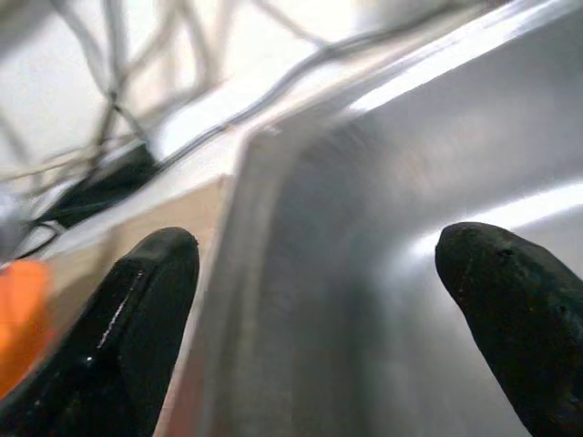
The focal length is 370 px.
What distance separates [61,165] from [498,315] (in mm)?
500

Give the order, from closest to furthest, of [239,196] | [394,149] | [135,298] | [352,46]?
1. [135,298]
2. [239,196]
3. [394,149]
4. [352,46]

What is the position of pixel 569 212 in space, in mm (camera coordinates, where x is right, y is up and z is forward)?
(248, 1, 322)

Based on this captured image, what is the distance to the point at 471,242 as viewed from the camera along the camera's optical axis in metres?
0.087

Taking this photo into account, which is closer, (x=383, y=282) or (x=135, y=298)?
(x=135, y=298)

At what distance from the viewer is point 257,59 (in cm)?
38.3

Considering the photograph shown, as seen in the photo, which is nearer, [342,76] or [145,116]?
[342,76]

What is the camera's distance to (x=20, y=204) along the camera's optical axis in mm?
488

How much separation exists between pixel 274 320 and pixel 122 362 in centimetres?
14.1

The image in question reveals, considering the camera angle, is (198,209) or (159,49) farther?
(159,49)

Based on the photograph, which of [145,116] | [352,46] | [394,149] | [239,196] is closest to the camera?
[239,196]

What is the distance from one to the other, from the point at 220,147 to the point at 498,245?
1.048 ft

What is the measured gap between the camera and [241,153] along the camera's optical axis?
32.9 cm

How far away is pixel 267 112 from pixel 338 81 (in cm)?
7.9

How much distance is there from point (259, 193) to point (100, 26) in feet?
0.826

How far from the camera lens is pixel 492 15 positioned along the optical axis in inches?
10.61

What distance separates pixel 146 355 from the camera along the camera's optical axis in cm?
6.7

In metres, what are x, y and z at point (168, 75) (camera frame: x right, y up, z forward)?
(-0.133, 0.149, 0.391)

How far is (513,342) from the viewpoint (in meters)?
0.073

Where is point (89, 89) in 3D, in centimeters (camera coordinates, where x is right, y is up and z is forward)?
(-22.1, 13.6, 39.7)

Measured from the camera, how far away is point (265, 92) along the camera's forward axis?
0.380 m

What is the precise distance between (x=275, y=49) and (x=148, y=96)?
150 millimetres

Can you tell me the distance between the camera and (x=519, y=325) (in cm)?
7.1
